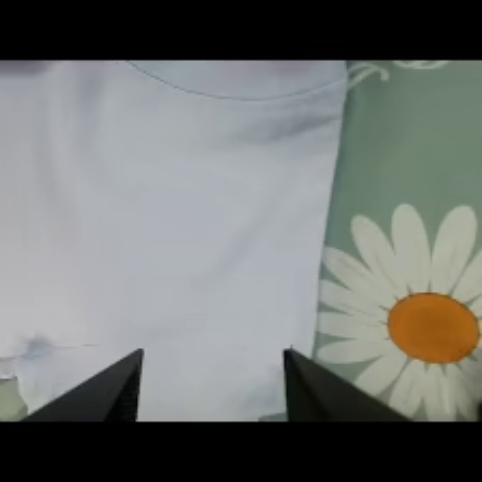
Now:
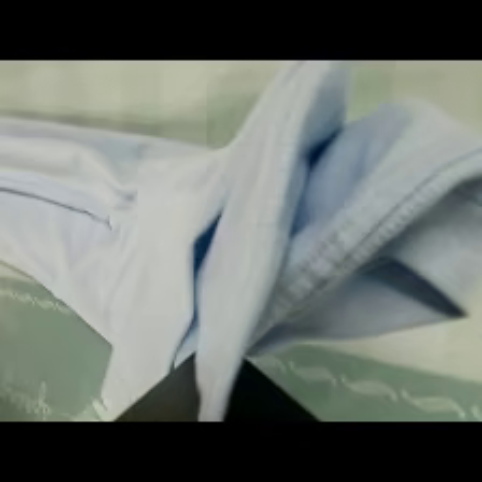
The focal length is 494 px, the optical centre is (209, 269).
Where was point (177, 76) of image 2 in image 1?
out of view
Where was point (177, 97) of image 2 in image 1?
out of view
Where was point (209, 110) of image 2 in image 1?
out of view
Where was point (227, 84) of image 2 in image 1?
out of view
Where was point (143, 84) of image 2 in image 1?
out of view
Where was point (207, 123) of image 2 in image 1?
out of view
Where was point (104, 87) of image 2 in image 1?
out of view
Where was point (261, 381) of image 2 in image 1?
on the gripper
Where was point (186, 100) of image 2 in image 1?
out of view
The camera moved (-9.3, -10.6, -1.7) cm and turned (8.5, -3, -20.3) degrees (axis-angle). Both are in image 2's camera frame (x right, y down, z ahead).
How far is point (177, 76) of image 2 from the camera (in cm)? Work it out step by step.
In image 1: out of view, so can't triangulate
Depth by eye ≈ 32.2 cm
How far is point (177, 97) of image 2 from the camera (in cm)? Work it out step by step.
In image 1: out of view, so can't triangulate
Depth by eye ≈ 32.6 cm
